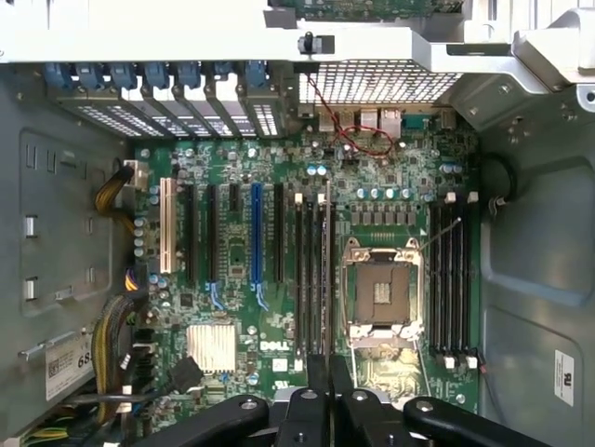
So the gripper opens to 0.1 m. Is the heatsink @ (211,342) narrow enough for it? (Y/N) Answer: Y.
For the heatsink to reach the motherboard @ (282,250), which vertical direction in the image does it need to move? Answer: Up.
